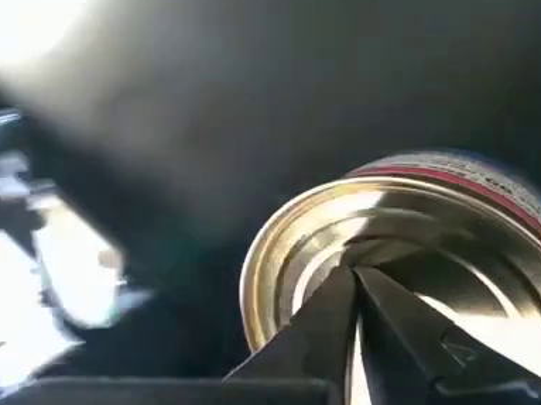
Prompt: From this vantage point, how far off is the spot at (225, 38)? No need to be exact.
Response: ~16cm

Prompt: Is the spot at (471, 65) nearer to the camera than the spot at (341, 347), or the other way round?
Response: the spot at (341, 347)

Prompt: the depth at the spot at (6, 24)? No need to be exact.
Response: ~21cm

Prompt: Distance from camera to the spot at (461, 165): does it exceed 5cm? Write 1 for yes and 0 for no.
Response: 1

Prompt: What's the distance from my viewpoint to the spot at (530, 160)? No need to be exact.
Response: ~12cm

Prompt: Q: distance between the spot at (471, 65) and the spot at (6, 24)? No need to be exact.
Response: ~20cm

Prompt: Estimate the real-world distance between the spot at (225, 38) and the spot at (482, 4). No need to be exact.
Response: ~8cm

